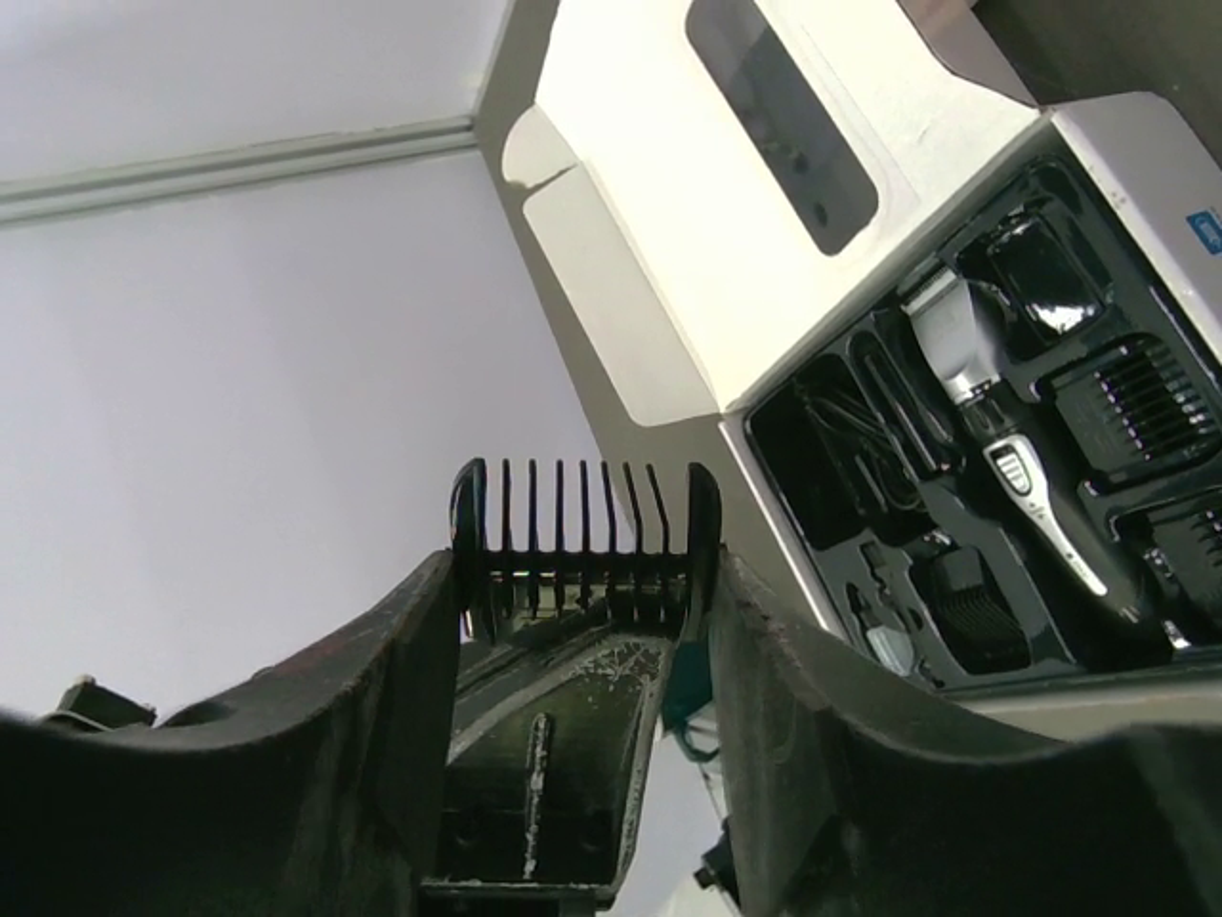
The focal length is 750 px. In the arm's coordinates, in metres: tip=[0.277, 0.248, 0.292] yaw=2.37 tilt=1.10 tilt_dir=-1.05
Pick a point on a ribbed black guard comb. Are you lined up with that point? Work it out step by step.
Ribbed black guard comb: at (646, 583)
Spot straight below the gripper: (592, 566)
Offset right in the picture ≈ 0.011 m
Offset up in the picture ≈ 0.003 m
Picture right, in the arm's axes = (cos(yaw), sin(yaw)) = (cos(2.37), sin(2.37)) = (-0.717, 0.697)
Picture up, in the arm's axes = (-sin(yaw), cos(yaw)) = (-0.697, -0.717)
Move = offset right · picture right + offset up · picture up = 0.011 · (-0.717, 0.697) + 0.003 · (-0.697, -0.717) = (-0.010, 0.006) m
Goal = tip + move = (0.277, 0.248) + (-0.010, 0.006) = (0.267, 0.254) m
Length of the move = √((-0.010)² + 0.006²) = 0.012 m
Lined up (within 0.02 m)? 0.012 < 0.02, so yes
